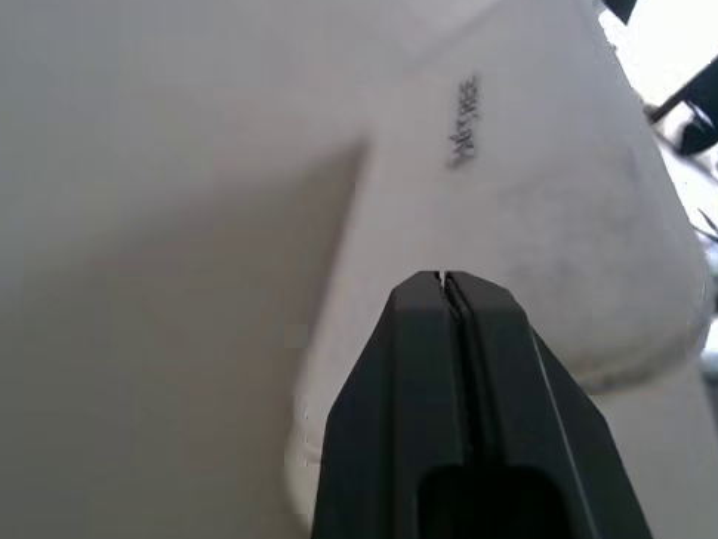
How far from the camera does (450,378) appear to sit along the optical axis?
6.5 centimetres

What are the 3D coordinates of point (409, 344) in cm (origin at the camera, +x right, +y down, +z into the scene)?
(0.6, 0.9, 7.0)

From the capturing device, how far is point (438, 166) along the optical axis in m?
0.168

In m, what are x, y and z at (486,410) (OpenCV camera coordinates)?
(0.014, 0.015, 0.063)

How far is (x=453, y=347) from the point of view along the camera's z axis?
70 mm

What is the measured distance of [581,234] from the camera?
4.51 inches

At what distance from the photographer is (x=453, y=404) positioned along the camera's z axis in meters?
0.063

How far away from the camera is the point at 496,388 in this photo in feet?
0.208

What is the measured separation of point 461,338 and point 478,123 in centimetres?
11.0

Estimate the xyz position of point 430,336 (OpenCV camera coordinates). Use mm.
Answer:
(9, 8, 71)

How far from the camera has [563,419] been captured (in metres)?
0.064

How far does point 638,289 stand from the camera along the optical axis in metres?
0.101

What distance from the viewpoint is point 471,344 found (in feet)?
0.231
